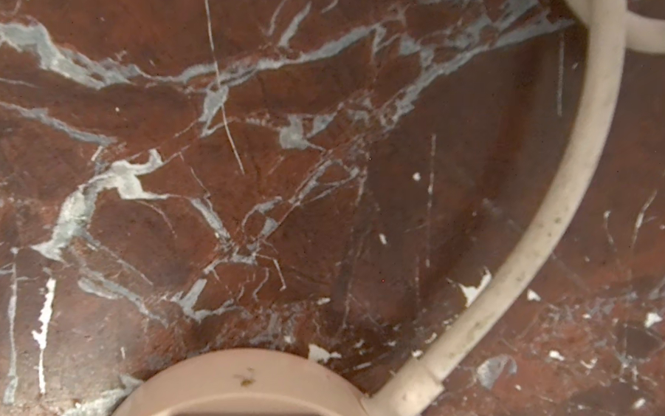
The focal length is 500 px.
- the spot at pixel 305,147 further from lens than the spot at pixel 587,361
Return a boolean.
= false
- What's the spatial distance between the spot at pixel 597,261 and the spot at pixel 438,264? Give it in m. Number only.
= 0.047
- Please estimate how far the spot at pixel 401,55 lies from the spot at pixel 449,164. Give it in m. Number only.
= 0.031
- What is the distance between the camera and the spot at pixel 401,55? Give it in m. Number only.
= 0.140
